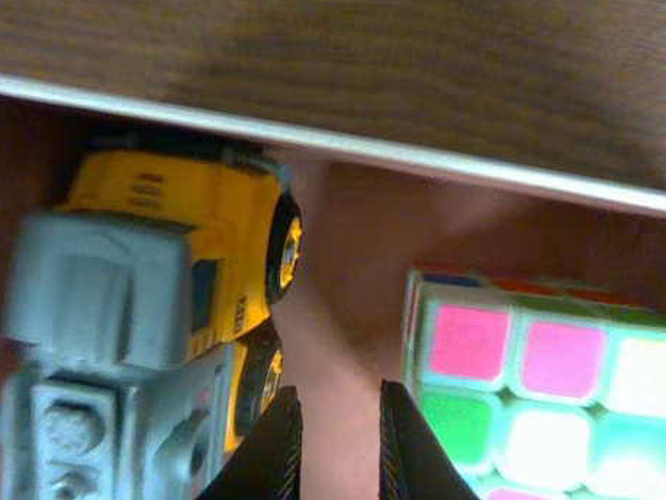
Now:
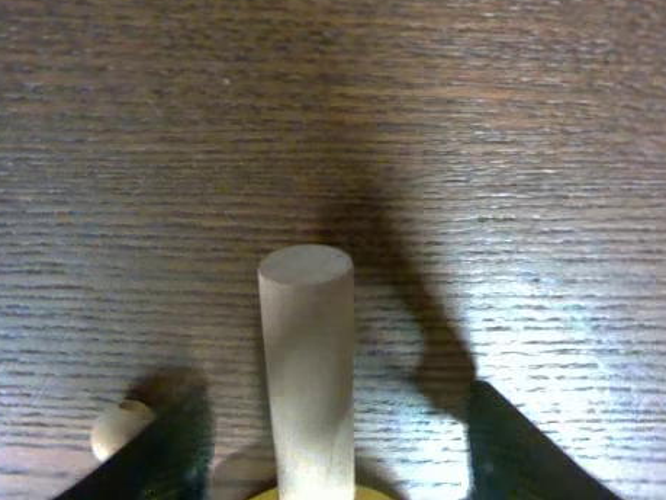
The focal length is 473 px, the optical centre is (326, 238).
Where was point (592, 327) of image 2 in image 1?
out of view
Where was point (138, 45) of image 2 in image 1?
out of view
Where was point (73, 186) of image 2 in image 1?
out of view
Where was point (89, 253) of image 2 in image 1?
out of view
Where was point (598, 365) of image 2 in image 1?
out of view
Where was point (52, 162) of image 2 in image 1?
out of view
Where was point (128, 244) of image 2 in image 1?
out of view
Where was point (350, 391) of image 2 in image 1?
out of view
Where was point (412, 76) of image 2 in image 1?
out of view
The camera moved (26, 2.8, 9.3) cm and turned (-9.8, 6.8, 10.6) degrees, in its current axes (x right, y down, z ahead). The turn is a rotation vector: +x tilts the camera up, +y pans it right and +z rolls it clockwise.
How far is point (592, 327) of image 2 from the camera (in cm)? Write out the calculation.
Match in image 1: out of view, so can't triangulate
Depth ≈ 9.4 cm
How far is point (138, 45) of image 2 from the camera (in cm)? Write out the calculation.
Match in image 1: out of view, so can't triangulate
Depth ≈ 7.7 cm
